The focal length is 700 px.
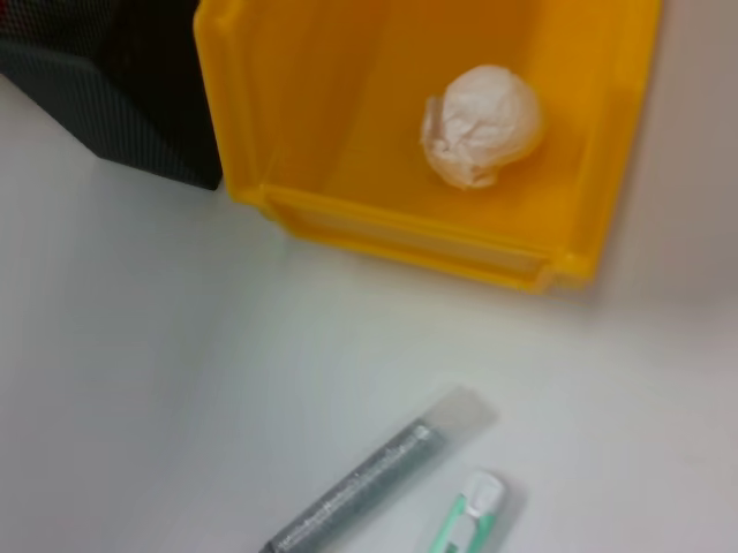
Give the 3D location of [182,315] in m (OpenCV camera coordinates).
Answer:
(-0.089, 0.017, 0.323)

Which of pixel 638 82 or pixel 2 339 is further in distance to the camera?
pixel 2 339

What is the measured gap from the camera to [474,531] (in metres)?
0.257

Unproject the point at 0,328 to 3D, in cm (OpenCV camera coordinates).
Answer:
(-18.0, 2.4, 33.8)

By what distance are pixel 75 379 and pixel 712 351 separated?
0.273 metres

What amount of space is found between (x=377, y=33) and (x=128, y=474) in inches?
9.34

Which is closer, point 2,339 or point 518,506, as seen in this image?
point 518,506

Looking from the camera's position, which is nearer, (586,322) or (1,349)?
(586,322)

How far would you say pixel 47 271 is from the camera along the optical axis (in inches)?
13.56

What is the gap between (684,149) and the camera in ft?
1.002

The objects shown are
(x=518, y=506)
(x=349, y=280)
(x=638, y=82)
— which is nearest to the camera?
(x=638, y=82)

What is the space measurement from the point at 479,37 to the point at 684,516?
0.229 meters

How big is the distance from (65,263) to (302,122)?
0.144 meters

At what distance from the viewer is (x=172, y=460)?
0.300m

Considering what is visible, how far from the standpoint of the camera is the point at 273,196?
26.8cm

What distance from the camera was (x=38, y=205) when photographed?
0.359 meters

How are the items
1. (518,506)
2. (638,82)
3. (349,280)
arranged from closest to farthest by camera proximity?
(638,82)
(518,506)
(349,280)

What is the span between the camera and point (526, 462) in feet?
0.896

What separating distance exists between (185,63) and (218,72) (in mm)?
68

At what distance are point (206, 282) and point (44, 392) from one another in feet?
0.289

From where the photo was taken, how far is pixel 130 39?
0.260 m

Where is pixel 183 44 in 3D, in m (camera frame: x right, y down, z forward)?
(-0.079, -0.096, 0.290)

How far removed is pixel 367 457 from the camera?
28.5cm
